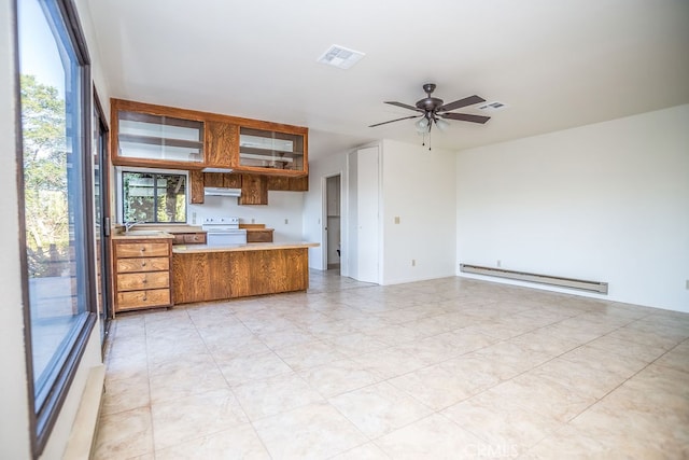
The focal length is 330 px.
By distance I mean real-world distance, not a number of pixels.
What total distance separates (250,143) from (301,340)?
9.52 ft

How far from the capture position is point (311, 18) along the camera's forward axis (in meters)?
2.35

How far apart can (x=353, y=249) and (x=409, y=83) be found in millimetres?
3551

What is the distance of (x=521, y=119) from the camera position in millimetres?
4562

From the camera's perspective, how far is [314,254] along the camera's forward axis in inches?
308

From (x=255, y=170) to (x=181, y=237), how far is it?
255 centimetres

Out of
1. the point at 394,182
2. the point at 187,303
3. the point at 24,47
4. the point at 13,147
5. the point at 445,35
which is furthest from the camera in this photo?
the point at 394,182

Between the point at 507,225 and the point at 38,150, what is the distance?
20.3ft

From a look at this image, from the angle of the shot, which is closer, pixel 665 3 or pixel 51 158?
pixel 51 158

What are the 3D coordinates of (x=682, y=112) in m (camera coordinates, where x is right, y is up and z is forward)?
(4.13, 1.44, 4.08)

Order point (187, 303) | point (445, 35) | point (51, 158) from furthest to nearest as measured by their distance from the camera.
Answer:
point (187, 303), point (445, 35), point (51, 158)

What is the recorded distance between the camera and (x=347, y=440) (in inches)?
67.6

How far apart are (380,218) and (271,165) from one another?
208 centimetres

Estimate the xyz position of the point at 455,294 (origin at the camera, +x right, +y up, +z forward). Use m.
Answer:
(1.70, -0.98, 5.08)

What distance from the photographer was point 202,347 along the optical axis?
294cm

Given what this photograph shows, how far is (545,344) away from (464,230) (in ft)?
12.7

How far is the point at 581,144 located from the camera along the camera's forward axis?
4.94 m

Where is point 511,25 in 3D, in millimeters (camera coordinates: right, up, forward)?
(1215, 1485, 2420)

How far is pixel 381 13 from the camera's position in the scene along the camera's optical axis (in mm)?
2279

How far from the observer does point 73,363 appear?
151 cm

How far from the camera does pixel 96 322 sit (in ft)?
7.25

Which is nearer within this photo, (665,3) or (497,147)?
(665,3)

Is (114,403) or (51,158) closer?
(51,158)
